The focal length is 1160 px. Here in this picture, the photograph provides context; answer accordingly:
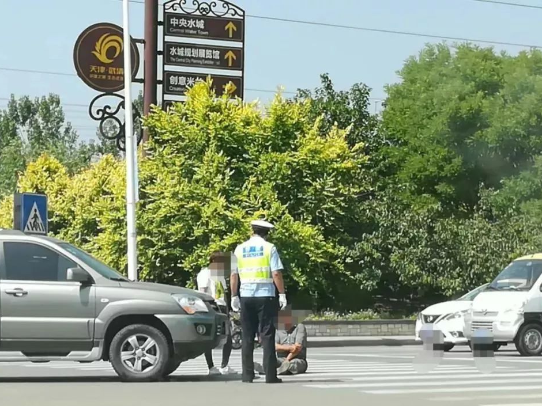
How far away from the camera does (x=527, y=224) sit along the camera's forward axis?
35.5 meters

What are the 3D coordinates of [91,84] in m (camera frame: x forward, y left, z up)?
(30.34, 4.71, 3.10)

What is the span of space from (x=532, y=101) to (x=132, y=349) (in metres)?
39.1

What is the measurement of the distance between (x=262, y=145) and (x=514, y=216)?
911cm

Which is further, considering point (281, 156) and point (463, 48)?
point (463, 48)

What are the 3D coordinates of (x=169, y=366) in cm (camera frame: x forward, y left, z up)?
(1339, 117, -189)

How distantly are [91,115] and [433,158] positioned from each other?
24.7 meters

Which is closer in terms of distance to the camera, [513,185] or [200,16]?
[200,16]

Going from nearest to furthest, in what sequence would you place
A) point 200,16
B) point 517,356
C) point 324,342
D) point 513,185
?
point 517,356
point 324,342
point 200,16
point 513,185

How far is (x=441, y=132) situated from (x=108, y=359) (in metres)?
41.0

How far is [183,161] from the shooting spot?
102ft

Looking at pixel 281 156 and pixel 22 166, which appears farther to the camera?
pixel 22 166

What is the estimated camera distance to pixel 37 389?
12396 mm

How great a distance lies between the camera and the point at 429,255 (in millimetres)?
34019

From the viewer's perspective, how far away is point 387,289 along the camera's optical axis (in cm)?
3604

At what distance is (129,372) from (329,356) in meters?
8.45

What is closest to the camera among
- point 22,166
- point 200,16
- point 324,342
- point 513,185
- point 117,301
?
point 117,301

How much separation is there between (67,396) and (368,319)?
20.8 metres

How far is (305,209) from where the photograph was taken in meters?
31.7

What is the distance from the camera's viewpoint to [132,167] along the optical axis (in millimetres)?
25657

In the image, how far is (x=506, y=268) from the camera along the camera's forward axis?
912 inches

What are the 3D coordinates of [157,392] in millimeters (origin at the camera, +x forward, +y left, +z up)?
(11895, 1164, -1949)

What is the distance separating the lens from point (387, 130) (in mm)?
55029
